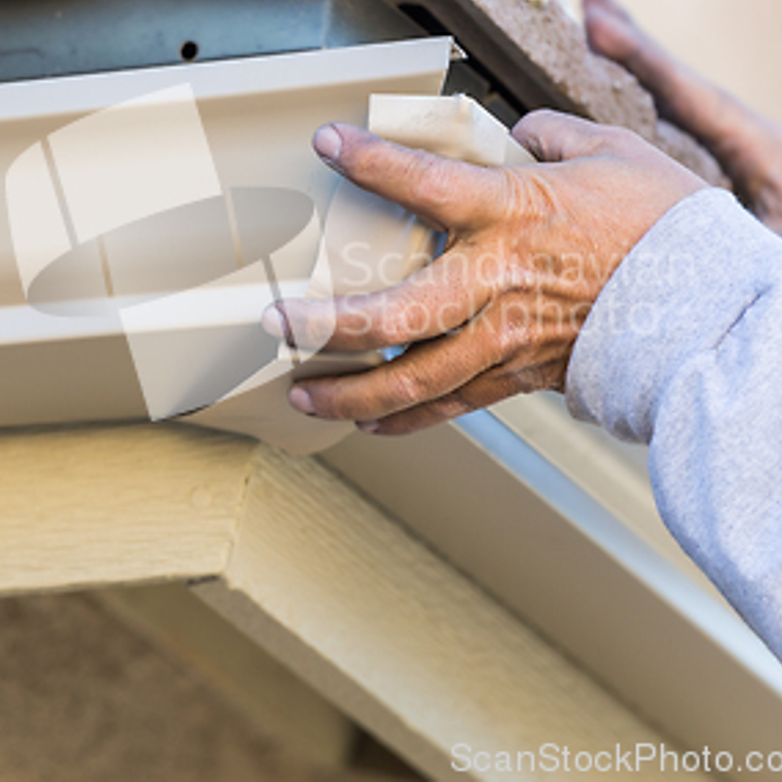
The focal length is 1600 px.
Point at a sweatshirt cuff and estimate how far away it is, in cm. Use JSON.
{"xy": [667, 309], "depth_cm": 60.4}
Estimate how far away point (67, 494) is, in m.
0.67
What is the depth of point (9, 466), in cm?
68.0
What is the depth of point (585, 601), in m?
0.80
